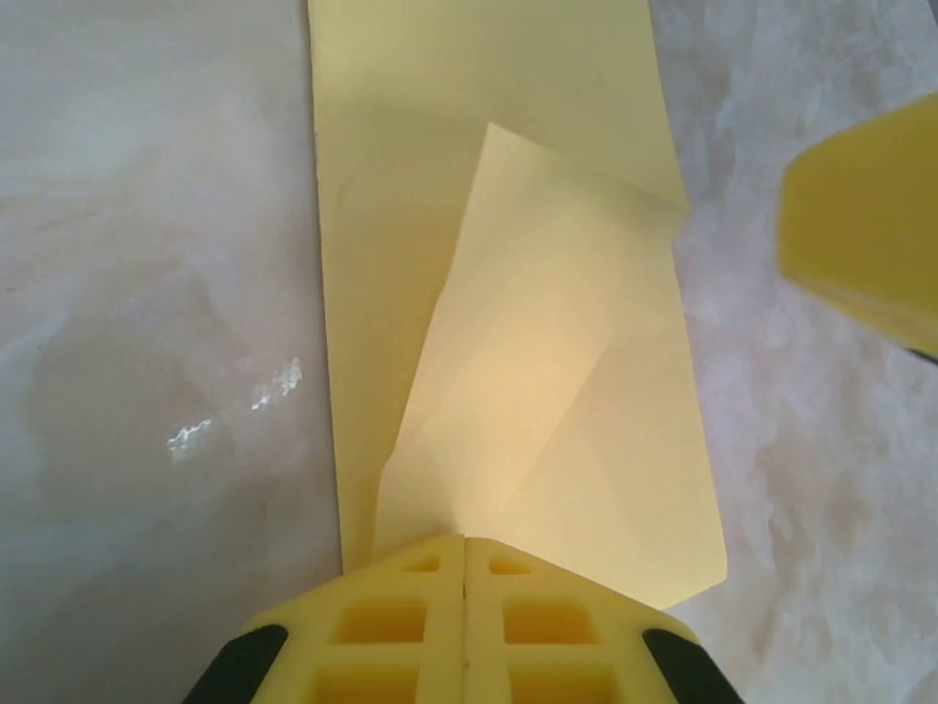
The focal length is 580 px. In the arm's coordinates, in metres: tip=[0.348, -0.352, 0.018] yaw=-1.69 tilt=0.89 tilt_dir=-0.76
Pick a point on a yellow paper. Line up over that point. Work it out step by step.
Yellow paper: at (551, 439)
Where the gripper would land: (445, 563)
Offset right in the image ≈ 0.025 m
Offset up in the image ≈ 0.022 m
Image right, in the arm's axes = (cos(yaw), sin(yaw)) = (cos(-1.69), sin(-1.69)) = (-0.119, -0.993)
Image up, in the arm's axes = (-sin(yaw), cos(yaw)) = (0.993, -0.119)
Move = offset right × image right + offset up × image up = 0.025 × (-0.119, -0.993) + 0.022 × (0.993, -0.119) = (0.019, -0.027) m
Goal = tip + move = (0.348, -0.352) + (0.019, -0.027) = (0.367, -0.379) m
Distance to move = √(0.019² + (-0.027)²) = 0.033 m
Lined up already (within 0.02 m)? 0.033 ≥ 0.02, so no
